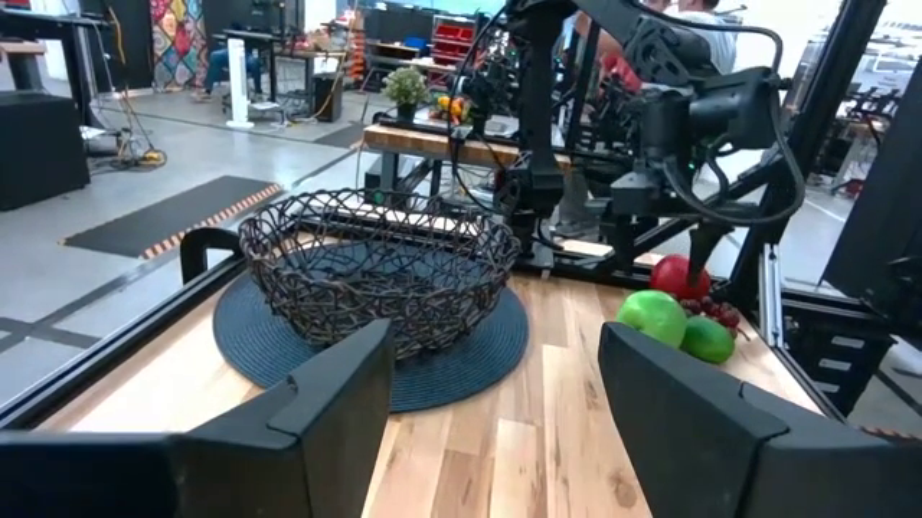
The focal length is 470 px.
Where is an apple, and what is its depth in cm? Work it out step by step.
Location: (651, 311)
Edges: (626, 299), (684, 327)
Size in the image = sqrt((684 - 626)^2 + (327 - 299)^2) = 64 px
Actual size ≈ 7.2 cm
Depth = focal length * actual size / size in the image = 470 * 7.2 / 64 = 52.9 cm
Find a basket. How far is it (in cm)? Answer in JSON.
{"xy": [353, 261], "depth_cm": 67.8}
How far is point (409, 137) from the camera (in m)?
1.70
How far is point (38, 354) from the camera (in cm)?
162.3
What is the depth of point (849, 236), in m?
2.84
